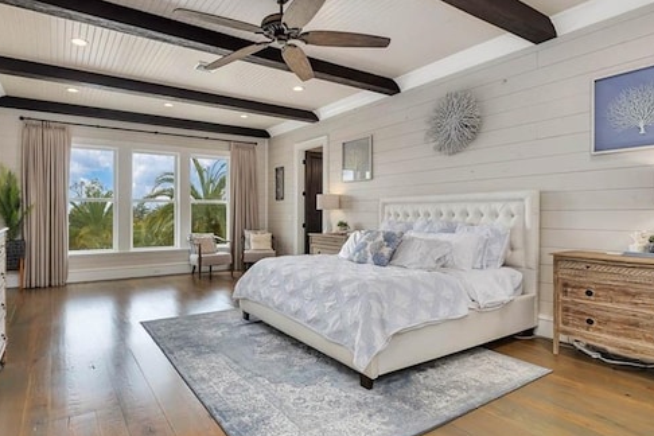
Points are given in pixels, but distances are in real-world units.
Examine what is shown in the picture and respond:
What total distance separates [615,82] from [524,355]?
7.50 ft

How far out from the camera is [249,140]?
313 inches

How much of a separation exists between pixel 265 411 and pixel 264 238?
17.6 ft

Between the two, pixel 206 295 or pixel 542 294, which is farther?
pixel 206 295

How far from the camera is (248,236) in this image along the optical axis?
24.4 ft

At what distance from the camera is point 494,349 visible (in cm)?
343

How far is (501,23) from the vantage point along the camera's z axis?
11.2 feet

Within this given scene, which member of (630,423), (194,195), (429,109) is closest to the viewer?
(630,423)

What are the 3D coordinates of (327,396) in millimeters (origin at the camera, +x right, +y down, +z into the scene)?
(-1, 1117, 2388)

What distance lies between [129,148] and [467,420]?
22.0ft

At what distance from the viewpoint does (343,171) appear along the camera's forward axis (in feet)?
20.1

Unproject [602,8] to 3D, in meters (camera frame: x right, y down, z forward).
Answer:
(2.18, -1.66, 3.45)

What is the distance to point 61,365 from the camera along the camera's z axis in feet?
8.92

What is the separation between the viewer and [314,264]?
141 inches

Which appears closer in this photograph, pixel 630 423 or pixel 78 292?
pixel 630 423

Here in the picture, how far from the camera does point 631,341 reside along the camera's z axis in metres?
2.86

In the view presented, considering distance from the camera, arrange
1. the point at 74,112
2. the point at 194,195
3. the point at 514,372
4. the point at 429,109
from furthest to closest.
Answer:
the point at 194,195 > the point at 74,112 > the point at 429,109 > the point at 514,372

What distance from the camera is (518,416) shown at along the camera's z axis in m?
2.26

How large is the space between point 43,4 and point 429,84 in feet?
12.6

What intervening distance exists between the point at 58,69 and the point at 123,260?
3.37 m

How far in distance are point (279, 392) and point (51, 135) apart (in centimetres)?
584

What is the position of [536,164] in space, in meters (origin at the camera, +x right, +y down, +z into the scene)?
(1.92, -0.48, 3.86)

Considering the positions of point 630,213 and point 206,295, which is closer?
point 630,213
